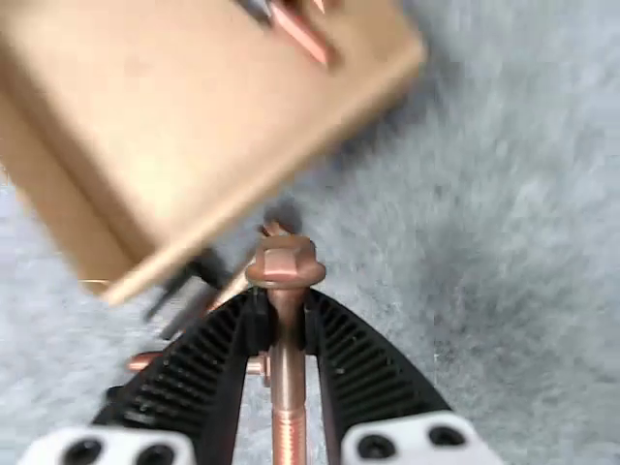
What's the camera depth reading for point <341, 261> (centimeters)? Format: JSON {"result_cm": 21.1}
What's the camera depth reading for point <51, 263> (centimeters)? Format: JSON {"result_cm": 23.4}
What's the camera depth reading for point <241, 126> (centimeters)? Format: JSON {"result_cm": 21.6}
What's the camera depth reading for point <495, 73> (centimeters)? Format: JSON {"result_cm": 19.8}
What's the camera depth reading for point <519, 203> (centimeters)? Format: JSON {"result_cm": 19.8}
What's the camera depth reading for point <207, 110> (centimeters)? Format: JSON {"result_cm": 21.9}
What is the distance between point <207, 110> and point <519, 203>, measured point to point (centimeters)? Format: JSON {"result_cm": 15.3}
